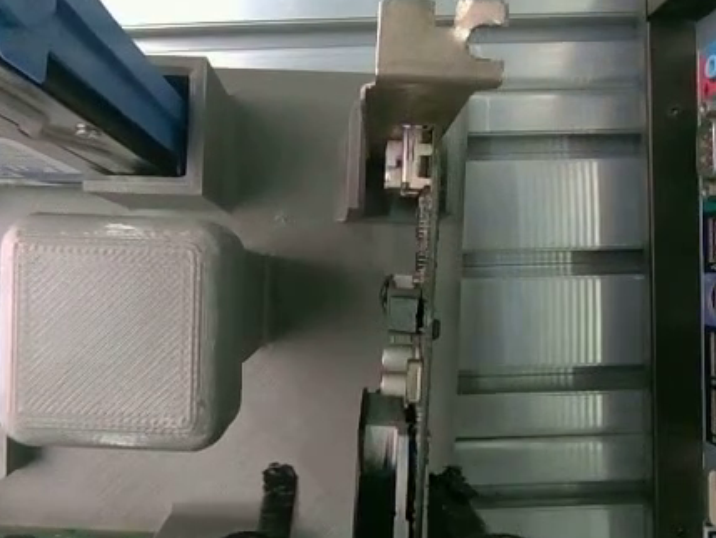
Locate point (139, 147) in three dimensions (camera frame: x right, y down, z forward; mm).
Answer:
(-52, -29, 155)

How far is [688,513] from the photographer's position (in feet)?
0.697

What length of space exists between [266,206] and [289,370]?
5.5 centimetres

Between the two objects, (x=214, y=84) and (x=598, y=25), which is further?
(x=598, y=25)

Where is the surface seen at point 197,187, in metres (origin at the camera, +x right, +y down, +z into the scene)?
(-0.043, -0.022, 0.176)

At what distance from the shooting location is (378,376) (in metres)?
0.221

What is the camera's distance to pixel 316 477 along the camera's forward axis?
0.219 metres

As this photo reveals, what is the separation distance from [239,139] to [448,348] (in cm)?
9.9

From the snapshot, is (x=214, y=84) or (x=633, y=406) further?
(x=633, y=406)

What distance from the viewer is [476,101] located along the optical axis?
0.227 m

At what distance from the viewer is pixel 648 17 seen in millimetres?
213

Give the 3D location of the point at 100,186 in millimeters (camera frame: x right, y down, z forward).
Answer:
(-73, -23, 184)

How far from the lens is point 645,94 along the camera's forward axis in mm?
216

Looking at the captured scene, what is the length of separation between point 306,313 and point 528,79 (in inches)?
4.32

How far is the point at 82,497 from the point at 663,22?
245 millimetres

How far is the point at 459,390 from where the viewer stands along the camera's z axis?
0.742 ft

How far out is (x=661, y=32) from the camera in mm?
212

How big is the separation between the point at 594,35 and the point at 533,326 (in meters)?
0.101

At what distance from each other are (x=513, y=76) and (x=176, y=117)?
0.389 feet

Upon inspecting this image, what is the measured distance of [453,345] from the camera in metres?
0.221
